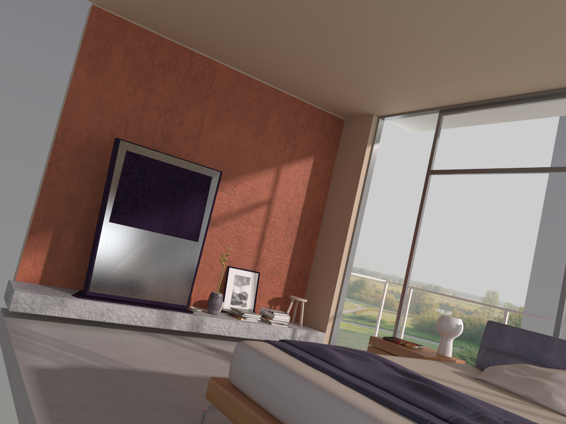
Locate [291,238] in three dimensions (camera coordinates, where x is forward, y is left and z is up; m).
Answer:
(6.50, -0.11, -0.35)

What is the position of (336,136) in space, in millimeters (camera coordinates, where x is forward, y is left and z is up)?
(6824, -743, 1058)

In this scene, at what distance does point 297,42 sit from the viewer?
4.82 metres

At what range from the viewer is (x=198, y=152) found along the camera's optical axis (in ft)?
18.8

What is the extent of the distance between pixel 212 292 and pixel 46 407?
2.91 metres

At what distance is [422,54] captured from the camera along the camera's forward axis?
4.46 meters

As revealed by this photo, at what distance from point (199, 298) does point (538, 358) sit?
3617 millimetres

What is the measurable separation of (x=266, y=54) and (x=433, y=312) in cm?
1949

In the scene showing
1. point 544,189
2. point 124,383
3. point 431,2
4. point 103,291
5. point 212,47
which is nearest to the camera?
point 124,383

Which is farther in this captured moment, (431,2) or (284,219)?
(284,219)

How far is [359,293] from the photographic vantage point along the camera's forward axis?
22743 mm

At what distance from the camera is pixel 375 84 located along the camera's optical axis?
17.8ft

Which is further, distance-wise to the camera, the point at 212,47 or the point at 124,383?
the point at 212,47

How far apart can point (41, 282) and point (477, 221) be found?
2109cm

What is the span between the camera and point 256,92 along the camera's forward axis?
6097 millimetres

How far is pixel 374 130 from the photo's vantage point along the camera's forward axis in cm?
643

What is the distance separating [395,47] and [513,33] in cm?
102

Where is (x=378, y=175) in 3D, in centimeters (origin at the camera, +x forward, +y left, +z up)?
(2327, -453, 172)

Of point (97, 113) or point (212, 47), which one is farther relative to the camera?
point (212, 47)

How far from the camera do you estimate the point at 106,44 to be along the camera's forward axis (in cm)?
510

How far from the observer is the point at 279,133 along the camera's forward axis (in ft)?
20.7

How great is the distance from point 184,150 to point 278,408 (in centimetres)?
383

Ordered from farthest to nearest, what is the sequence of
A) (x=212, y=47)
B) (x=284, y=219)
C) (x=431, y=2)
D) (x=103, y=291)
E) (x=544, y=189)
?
(x=544, y=189) → (x=284, y=219) → (x=212, y=47) → (x=103, y=291) → (x=431, y=2)
